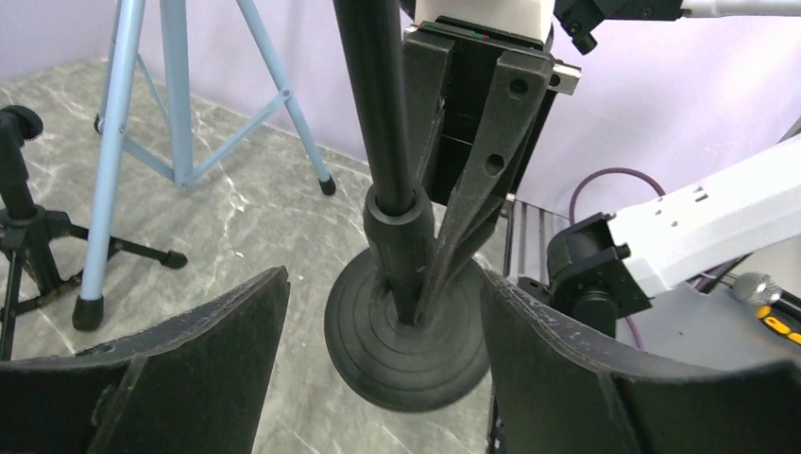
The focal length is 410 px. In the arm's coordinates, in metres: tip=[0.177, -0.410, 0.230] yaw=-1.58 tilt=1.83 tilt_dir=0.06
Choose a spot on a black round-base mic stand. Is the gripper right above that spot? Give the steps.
Black round-base mic stand: pixel (407, 352)
Going straight down, the gripper lands at: (382, 277)
Error right in the picture: about 0.032 m
Error up in the picture: about 0.035 m (measured parallel to the ground, though from here the point appears below the landing spot)
Picture right, in the arm's axes = (cos(yaw), sin(yaw)) = (cos(-1.58), sin(-1.58)) = (-0.009, -1.000)
Picture up, in the arm's axes = (-sin(yaw), cos(yaw)) = (1.000, -0.009)
Move = error right * picture right + error up * picture up = 0.032 * (-0.009, -1.000) + 0.035 * (1.000, -0.009) = (0.035, -0.032) m
Target = tip + move = (0.177, -0.410) + (0.035, -0.032) = (0.212, -0.442) m
Length of the move = sqrt(0.035^2 + (-0.032)^2) = 0.047 m
Lined up (within 0.02 m)? 0.047 >= 0.02, so no
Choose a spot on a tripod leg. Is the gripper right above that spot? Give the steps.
Tripod leg: pixel (87, 316)
Going straight down, the gripper lands at: (382, 277)
Error right in the picture: about -0.193 m
Error up in the picture: about 0.098 m (measured parallel to the ground, though from here the point appears below the landing spot)
Picture right, in the arm's axes = (cos(yaw), sin(yaw)) = (cos(-1.58), sin(-1.58)) = (-0.009, -1.000)
Picture up, in the arm's axes = (-sin(yaw), cos(yaw)) = (1.000, -0.009)
Move = error right * picture right + error up * picture up = -0.193 * (-0.009, -1.000) + 0.098 * (1.000, -0.009) = (0.100, 0.192) m
Target = tip + move = (0.177, -0.410) + (0.100, 0.192) = (0.277, -0.218) m
Length of the move = sqrt(0.100^2 + 0.192^2) = 0.216 m
Lined up (within 0.02 m)? 0.216 >= 0.02, so no
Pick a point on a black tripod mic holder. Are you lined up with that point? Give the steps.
Black tripod mic holder: pixel (31, 226)
Going straight down, the gripper lands at: (382, 277)
Error right in the picture: about -0.218 m
Error up in the picture: about 0.104 m
Picture right, in the arm's axes = (cos(yaw), sin(yaw)) = (cos(-1.58), sin(-1.58)) = (-0.009, -1.000)
Picture up, in the arm's axes = (-sin(yaw), cos(yaw)) = (1.000, -0.009)
Move = error right * picture right + error up * picture up = -0.218 * (-0.009, -1.000) + 0.104 * (1.000, -0.009) = (0.106, 0.217) m
Target = tip + move = (0.177, -0.410) + (0.106, 0.217) = (0.283, -0.193) m
Length of the move = sqrt(0.106^2 + 0.217^2) = 0.242 m
Lined up (within 0.02 m)? 0.242 >= 0.02, so no
